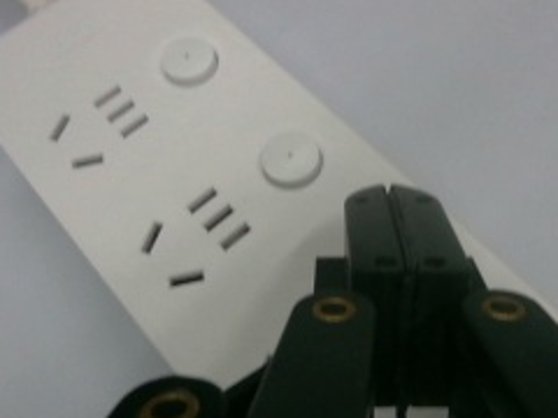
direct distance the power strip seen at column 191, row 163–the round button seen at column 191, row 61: 3 centimeters.
